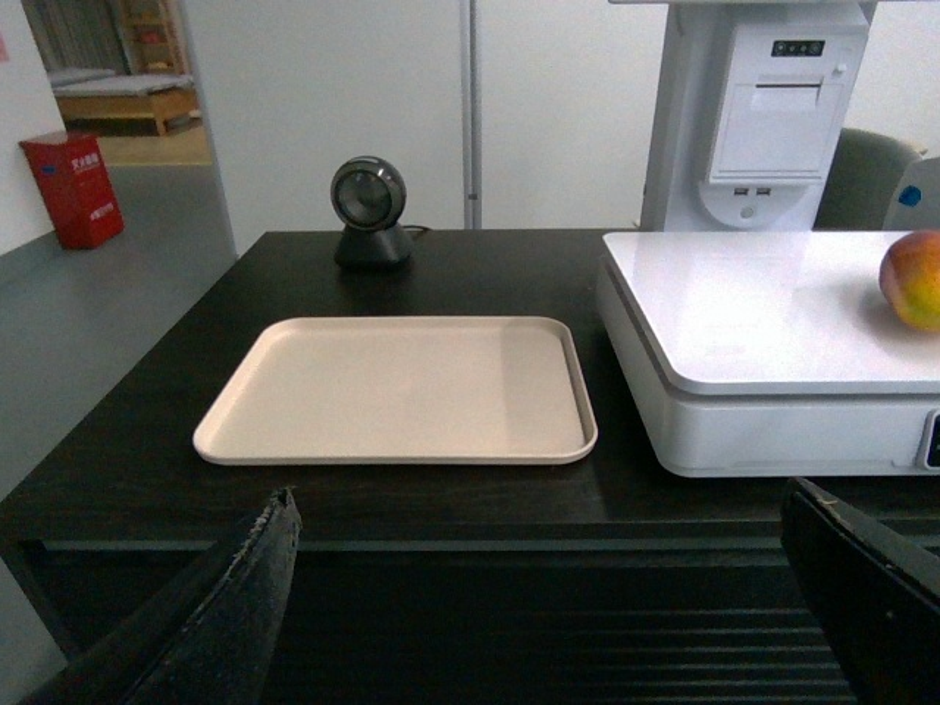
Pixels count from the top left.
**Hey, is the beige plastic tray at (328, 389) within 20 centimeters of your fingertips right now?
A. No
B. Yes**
A

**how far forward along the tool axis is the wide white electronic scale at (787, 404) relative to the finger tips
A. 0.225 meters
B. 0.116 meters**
A

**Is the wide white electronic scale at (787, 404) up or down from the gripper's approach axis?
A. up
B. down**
B

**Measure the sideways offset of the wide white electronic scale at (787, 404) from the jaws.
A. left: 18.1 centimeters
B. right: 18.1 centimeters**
B

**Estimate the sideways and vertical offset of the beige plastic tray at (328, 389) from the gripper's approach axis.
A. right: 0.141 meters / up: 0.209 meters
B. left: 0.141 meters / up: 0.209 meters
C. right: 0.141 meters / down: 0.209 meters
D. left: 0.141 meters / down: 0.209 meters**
D

